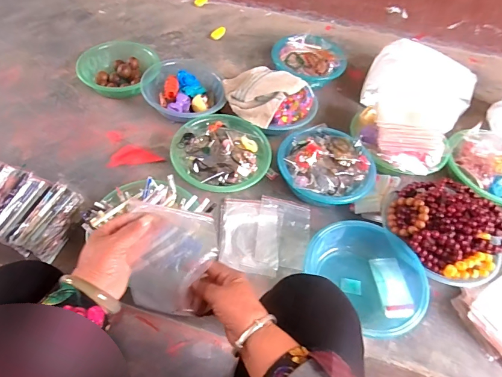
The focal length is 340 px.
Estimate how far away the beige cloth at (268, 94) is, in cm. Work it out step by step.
Edges: (240, 117), (286, 71)
Actual size ≈ 17.7 cm
Size in pixels = √((286 - 240)² + (117 - 71)²) = 65 px
Depth = focal length · actual size / size in pixels = 340 · 17.7 / 65 = 92.6 cm
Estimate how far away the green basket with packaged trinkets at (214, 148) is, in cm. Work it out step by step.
Edges: (169, 153), (271, 153)
Actual size ≈ 25.4 cm
Size in pixels = 271 - 169 = 102 px
Depth = focal length · actual size / size in pixels = 340 · 25.4 / 102 = 84.7 cm
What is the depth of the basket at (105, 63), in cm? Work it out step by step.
Edges: (76, 61), (160, 61)
Actual size ≈ 25.2 cm
Size in pixels = 160 - 76 = 84 px
Depth = focal length · actual size / size in pixels = 340 · 25.2 / 84 = 102.0 cm
